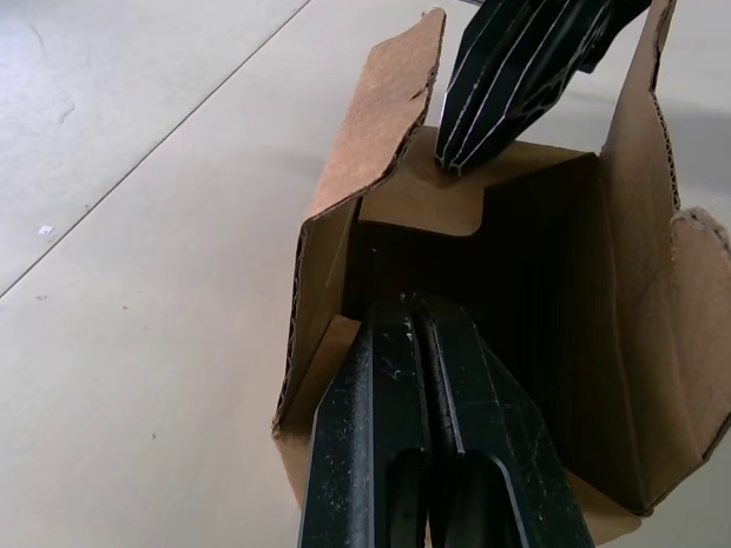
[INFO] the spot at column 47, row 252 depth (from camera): 18.4 centimeters.
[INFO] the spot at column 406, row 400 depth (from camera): 6.1 centimeters.
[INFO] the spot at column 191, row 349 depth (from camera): 15.9 centimeters.
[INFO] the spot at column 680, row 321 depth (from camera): 6.8 centimeters.
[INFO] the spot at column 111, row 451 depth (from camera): 13.6 centimeters.
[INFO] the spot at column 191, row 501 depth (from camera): 12.7 centimeters.
